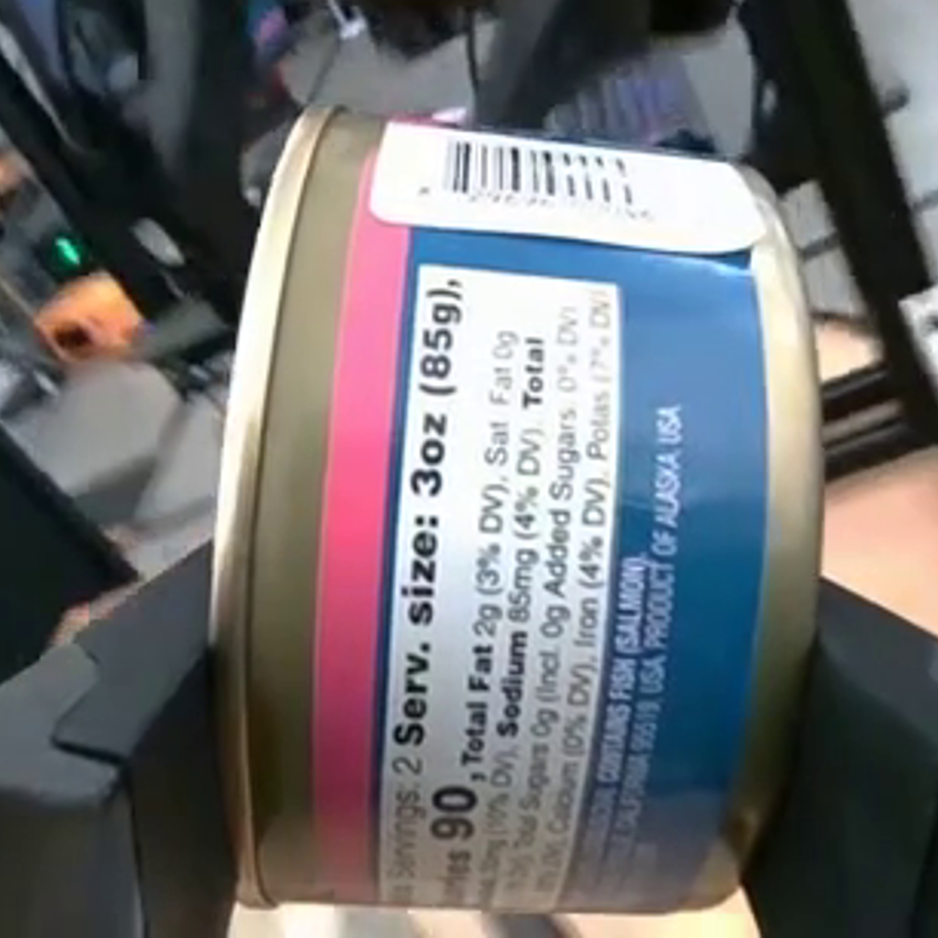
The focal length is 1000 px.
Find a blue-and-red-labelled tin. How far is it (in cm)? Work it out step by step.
Position in the image: (516, 583)
Edge pixels: (223, 503), (816, 534)
Size in the image = √((816 − 223)² + (534 − 503)²) = 594 px
True size ≈ 4.5 cm
Depth = focal length × true size / size in the image = 1000 × 4.5 / 594 = 7.6 cm
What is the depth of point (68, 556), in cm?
195.6
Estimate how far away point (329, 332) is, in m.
0.08
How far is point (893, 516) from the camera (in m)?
0.58
